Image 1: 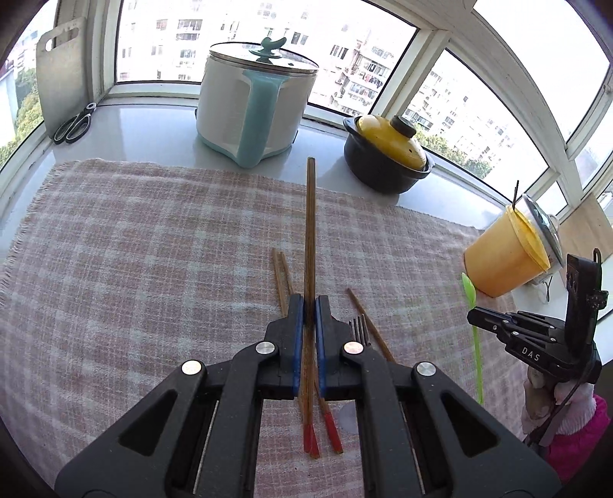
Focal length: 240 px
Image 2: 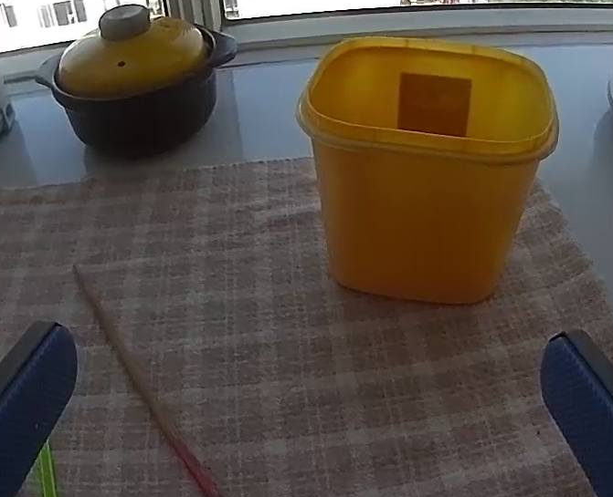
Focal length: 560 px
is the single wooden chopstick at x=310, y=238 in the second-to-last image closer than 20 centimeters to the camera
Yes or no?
yes

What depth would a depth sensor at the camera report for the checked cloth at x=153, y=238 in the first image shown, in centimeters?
21.2 centimeters

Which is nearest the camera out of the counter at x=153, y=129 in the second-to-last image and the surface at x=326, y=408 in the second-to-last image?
the surface at x=326, y=408 in the second-to-last image

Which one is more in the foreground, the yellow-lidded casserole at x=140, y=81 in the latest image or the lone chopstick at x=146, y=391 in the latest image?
the lone chopstick

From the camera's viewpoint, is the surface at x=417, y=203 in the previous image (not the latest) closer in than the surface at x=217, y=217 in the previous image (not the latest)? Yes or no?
no

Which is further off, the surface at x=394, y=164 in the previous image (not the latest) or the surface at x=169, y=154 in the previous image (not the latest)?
the surface at x=394, y=164 in the previous image (not the latest)

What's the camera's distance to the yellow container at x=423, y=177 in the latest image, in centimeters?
28.5 centimeters

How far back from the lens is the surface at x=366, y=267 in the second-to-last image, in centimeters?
28.8 centimeters

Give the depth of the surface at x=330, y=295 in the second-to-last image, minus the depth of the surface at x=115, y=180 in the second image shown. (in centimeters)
-22.9 centimeters

